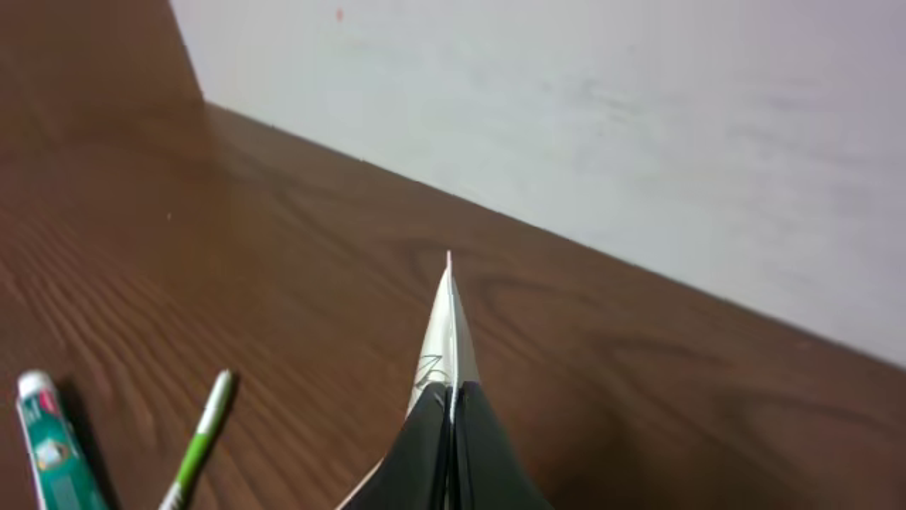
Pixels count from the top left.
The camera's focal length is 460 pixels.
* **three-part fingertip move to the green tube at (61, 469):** 0.228 m to the left / 0.156 m down / 0.117 m forward
